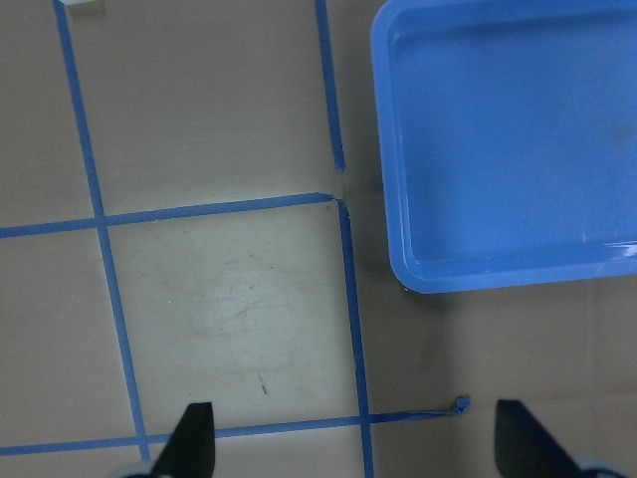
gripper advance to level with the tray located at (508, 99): 30 centimeters
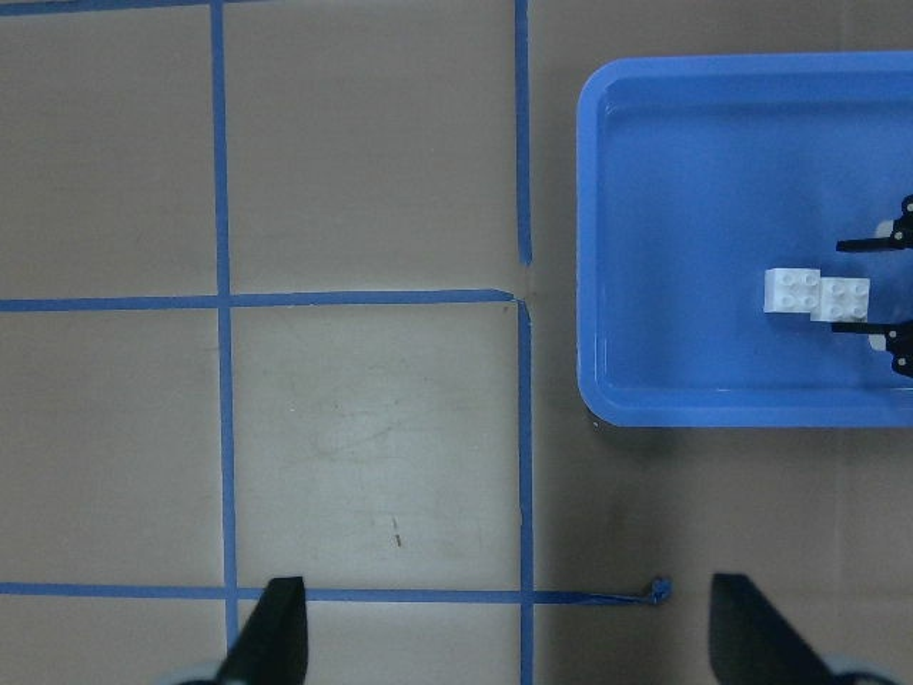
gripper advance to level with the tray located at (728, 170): 36 centimeters
